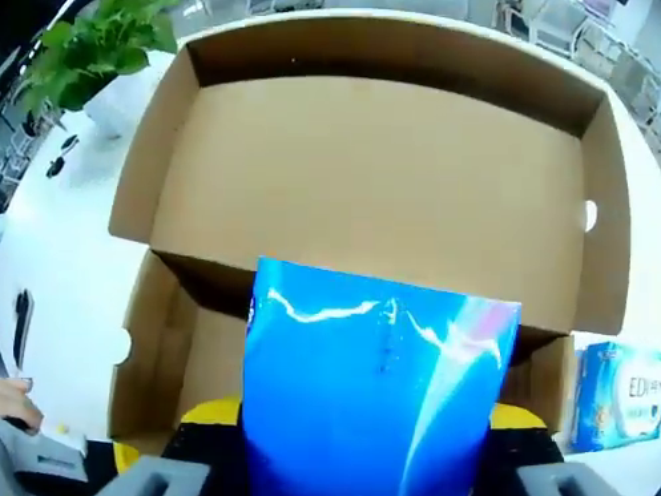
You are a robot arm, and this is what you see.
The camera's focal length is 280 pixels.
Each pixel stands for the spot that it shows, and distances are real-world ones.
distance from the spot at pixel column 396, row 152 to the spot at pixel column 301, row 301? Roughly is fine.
Roughly 4 in in a straight line.
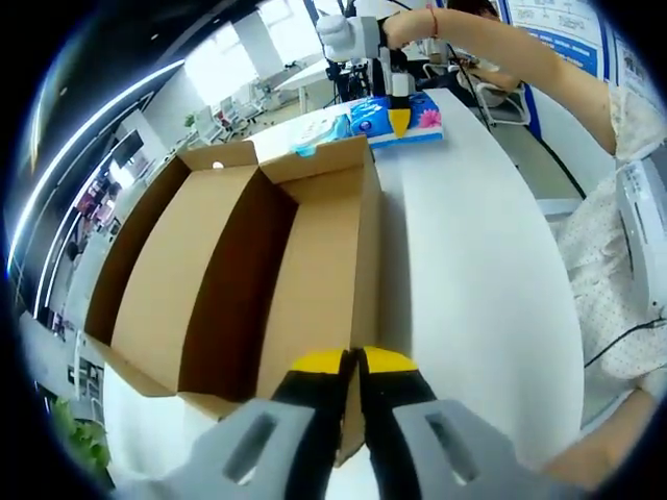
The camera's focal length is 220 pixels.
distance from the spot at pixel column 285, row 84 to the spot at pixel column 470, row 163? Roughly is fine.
Roughly 79 in in a straight line.
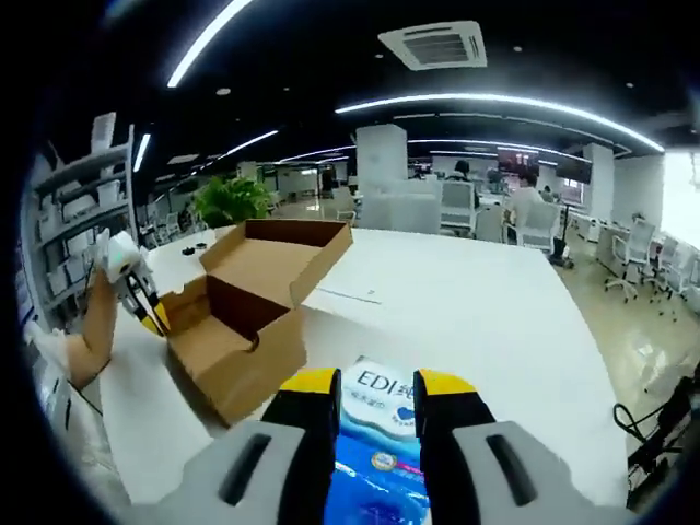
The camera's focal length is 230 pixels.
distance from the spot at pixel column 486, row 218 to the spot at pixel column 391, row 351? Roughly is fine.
Roughly 98 in in a straight line.
